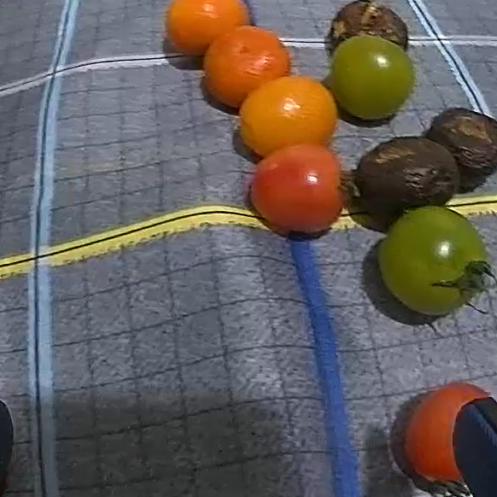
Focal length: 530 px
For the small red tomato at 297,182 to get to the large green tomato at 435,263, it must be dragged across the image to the right.
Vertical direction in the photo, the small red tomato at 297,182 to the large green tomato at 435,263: down.
